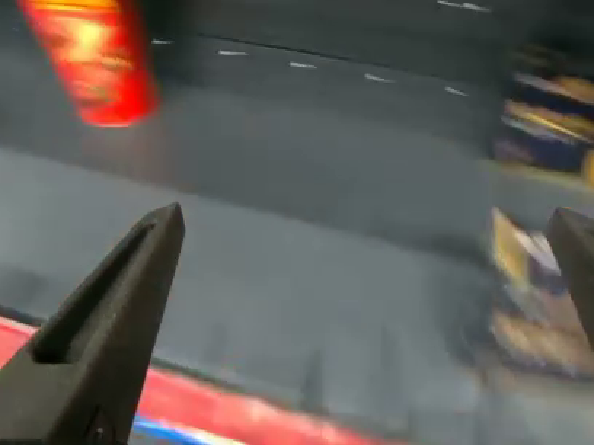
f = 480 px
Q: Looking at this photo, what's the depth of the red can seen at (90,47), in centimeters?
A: 42.4
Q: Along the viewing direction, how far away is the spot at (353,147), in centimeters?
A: 42.8
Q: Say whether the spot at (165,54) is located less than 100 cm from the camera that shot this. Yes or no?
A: yes
